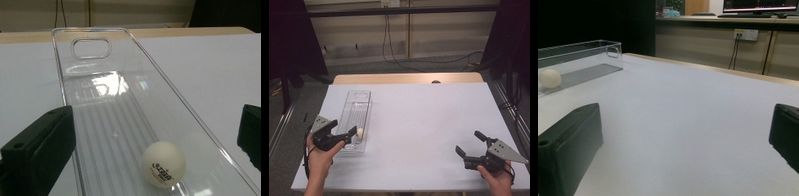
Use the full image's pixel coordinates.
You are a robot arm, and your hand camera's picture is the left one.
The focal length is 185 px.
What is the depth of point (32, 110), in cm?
22.6
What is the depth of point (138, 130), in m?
0.23
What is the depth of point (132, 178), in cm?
18.3
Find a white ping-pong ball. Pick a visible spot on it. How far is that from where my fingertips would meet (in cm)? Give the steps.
Where the fingertips would meet: at (153, 114), depth: about 11.4 cm
White ping-pong ball: at (164, 164), depth: about 15.4 cm
Forward = object depth - fingertip depth = 15.4 - 11.4 = 4.0 cm
Right of the fingertips: about 1.2 cm
Down from the fingertips: about 4.5 cm
Total distance = sqrt(forward^2 + right^2 + down^2) = sqrt(4.0^2 + 1.2^2 + 4.5^2) = 6.1 cm
